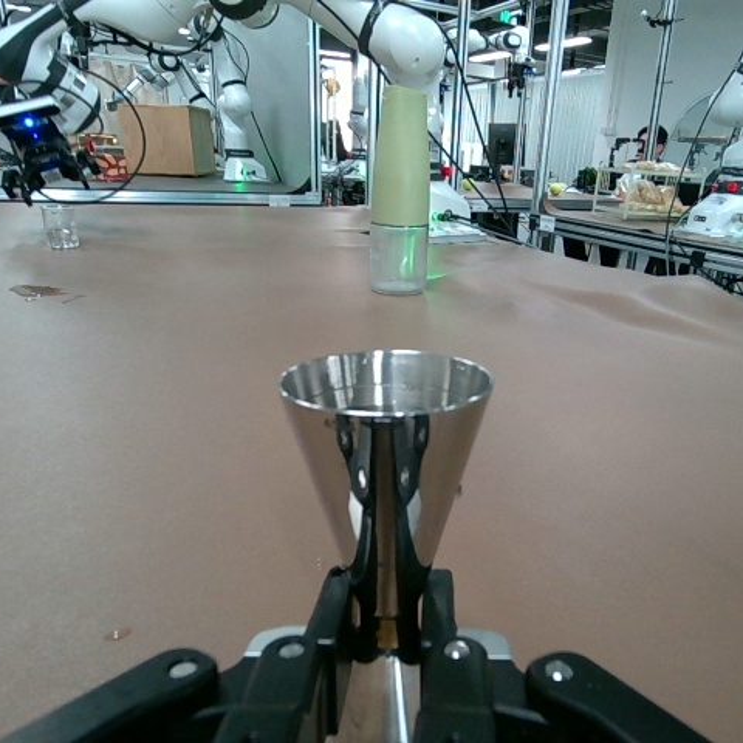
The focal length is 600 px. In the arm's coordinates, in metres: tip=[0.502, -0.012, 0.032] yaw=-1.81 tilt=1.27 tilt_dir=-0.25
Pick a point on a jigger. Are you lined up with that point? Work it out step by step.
Jigger: at (387, 449)
Where the gripper would land if it went straight down: (388, 717)
Gap right in the image ≈ 0.001 m
Gap up in the image ≈ -0.021 m, after correcting for the viewing angle (in raw pixels, the point is above the landing spot)
Image right, in the arm's axes = (cos(yaw), sin(yaw)) = (cos(-1.81), sin(-1.81)) = (-0.237, -0.972)
Image up, in the arm's axes = (-sin(yaw), cos(yaw)) = (0.972, -0.237)
Move = gap right × image right + gap up × image up = 0.001 × (-0.237, -0.972) + (-0.021) × (0.972, -0.237) = (-0.021, 0.004) m
Target = tip + move = (0.502, -0.012) + (-0.021, 0.004) = (0.481, -0.008) m
Distance to move = √((-0.021)² + 0.004²) = 0.021 m
Lined up (within 0.02 m)? 0.021 ≥ 0.02, so no
